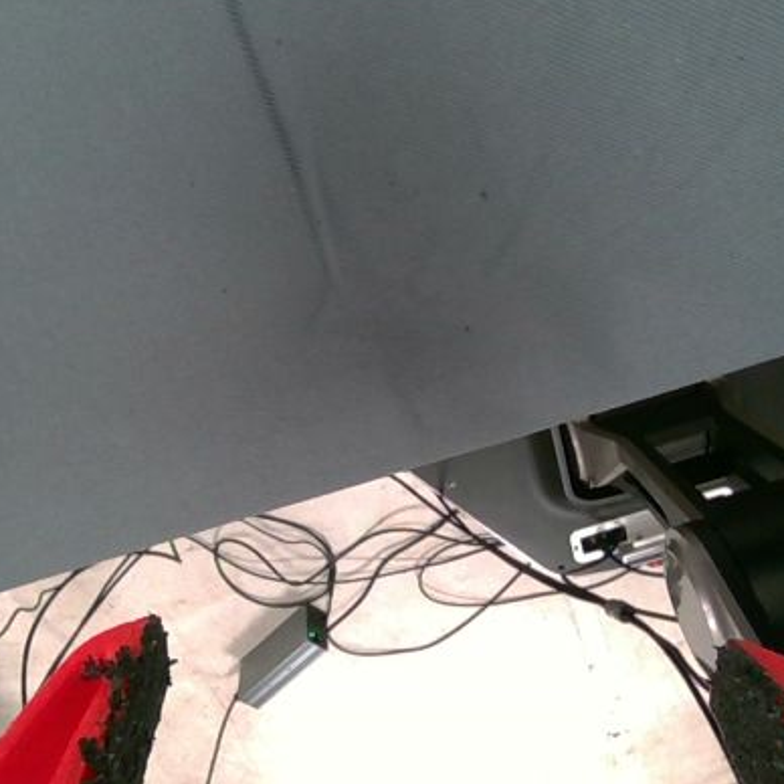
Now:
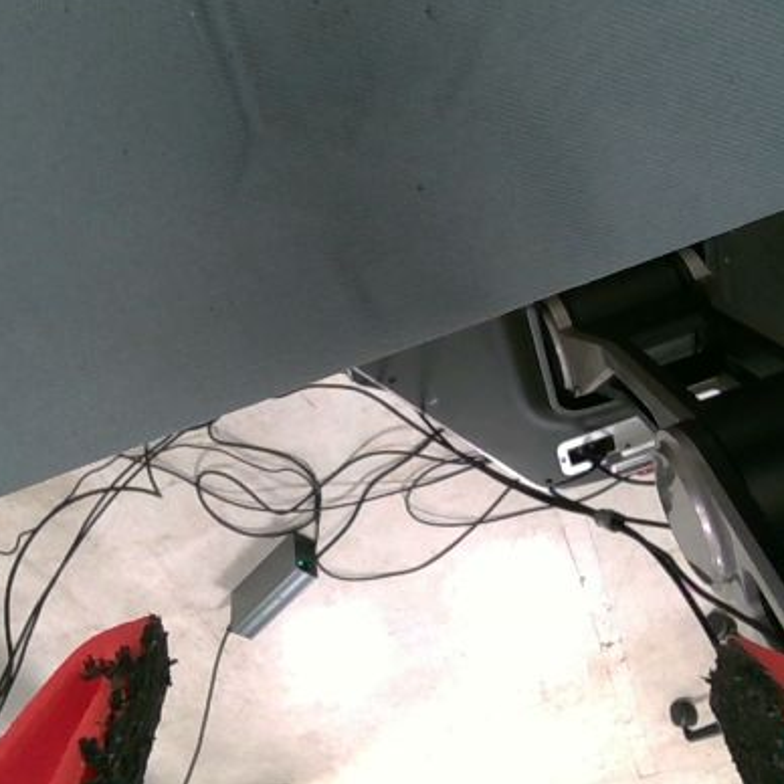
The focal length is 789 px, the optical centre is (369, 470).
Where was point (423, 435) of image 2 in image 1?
[438, 515]
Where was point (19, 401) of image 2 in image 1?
[108, 487]
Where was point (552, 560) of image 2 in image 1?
[561, 646]
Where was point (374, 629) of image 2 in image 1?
[380, 705]
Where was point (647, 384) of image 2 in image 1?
[659, 482]
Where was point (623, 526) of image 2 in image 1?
[632, 617]
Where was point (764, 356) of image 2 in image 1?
[772, 461]
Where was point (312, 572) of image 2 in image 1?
[322, 645]
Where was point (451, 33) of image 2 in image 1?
[500, 211]
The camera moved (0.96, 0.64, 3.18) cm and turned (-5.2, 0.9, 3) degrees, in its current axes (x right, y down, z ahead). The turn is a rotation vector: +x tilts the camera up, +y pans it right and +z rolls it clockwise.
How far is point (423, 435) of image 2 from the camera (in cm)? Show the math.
Same point in image 1: (438, 515)
Lens distortion: small
With the camera's turn undone = (438, 515) rotated by (5.2, -0.9, -3) degrees = (426, 440)
Shift in y = 440 - 435 = 5 px, too small to triangulate
Depth ≈ 134.4 cm
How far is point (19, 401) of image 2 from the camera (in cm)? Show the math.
Same point in image 1: (108, 487)
Lens distortion: small
With the camera's turn undone = (108, 487) rotated by (5.2, -0.9, -3) degrees = (93, 429)
Shift in x = 93 - 19 = 74 px
Pixels from centre = 93 - 369 = -276 px
Depth = (focal length · move right - pixels from centre · move ahead) / shift = (789 · 0.96 - (-276) · 3.18) / 74 = (757.44 - (-877.68)) / 74 = 1635.12 / 74 = 22.1 cm
